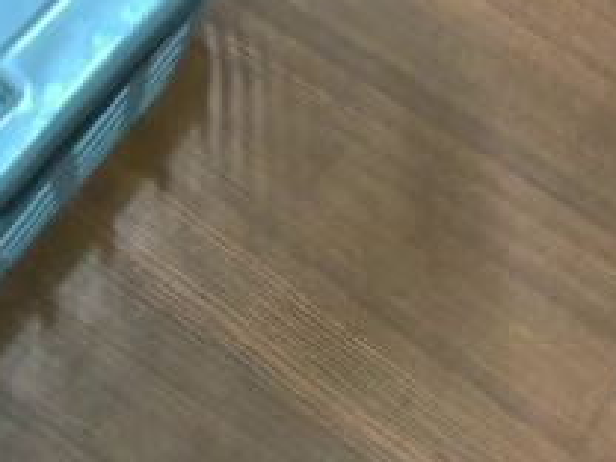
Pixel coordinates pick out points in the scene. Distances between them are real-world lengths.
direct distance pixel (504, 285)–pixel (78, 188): 193 millimetres
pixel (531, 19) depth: 459 millimetres
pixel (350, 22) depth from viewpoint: 446 millimetres
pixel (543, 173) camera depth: 448 millimetres
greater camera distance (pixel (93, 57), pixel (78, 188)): Pixel (78, 188)
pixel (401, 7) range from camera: 451 millimetres
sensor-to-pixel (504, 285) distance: 438 millimetres
